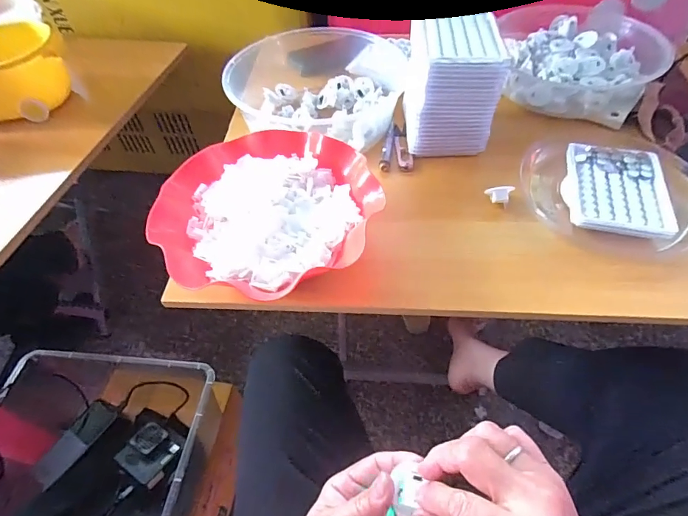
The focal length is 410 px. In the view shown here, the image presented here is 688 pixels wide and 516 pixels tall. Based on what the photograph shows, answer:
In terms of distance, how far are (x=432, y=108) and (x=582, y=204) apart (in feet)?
0.66

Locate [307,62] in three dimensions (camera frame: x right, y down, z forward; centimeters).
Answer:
(-5.9, -31.8, 67.0)

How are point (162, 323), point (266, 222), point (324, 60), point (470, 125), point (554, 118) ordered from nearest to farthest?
point (266, 222), point (470, 125), point (554, 118), point (324, 60), point (162, 323)

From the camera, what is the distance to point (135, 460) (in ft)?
1.90

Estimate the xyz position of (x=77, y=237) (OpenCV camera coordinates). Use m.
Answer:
(-0.599, -0.046, 0.925)

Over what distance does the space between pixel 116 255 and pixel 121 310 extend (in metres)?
0.13

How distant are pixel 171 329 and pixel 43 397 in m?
0.38

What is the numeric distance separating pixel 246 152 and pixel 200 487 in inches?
19.68

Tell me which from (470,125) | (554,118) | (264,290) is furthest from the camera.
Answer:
(554,118)

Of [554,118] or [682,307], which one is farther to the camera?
[554,118]

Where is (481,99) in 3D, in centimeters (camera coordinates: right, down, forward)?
(16.0, -18.5, 48.2)

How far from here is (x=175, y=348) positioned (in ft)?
3.25

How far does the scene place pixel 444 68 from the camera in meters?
0.46

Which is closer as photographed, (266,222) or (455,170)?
(266,222)

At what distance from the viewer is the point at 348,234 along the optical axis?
413 millimetres

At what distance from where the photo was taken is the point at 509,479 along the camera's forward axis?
238 millimetres

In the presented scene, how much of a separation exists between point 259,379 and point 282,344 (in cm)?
5.5

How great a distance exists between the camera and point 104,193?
35.83 inches

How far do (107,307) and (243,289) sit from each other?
0.76 meters

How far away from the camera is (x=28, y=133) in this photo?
0.75 meters

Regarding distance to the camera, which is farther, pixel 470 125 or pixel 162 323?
pixel 162 323

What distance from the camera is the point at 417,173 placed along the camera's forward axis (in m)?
0.53

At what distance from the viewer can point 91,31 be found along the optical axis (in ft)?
3.12
